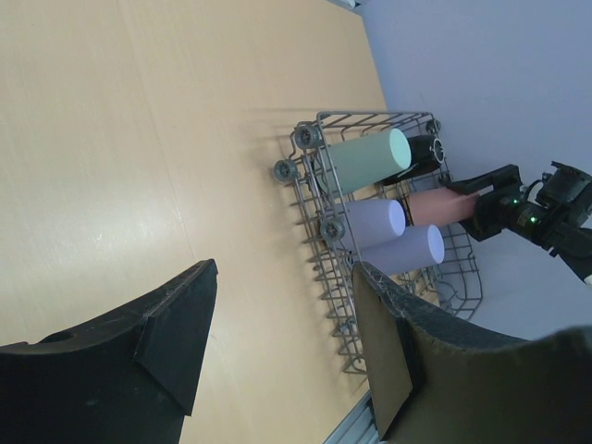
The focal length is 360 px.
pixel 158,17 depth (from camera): 41.6 centimeters
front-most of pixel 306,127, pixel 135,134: pixel 135,134
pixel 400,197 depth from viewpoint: 78.5 centimeters
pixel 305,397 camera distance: 48.1 centimeters
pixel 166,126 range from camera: 39.9 centimeters
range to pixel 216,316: 40.3 centimeters
